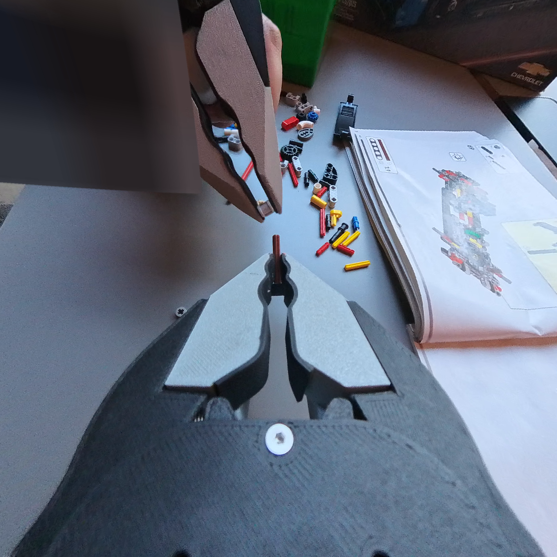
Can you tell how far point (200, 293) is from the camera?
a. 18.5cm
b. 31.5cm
a. 18.5cm
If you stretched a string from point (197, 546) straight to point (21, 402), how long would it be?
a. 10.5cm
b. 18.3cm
b. 18.3cm
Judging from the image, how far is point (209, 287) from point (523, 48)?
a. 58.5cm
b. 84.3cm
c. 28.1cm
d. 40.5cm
a. 58.5cm
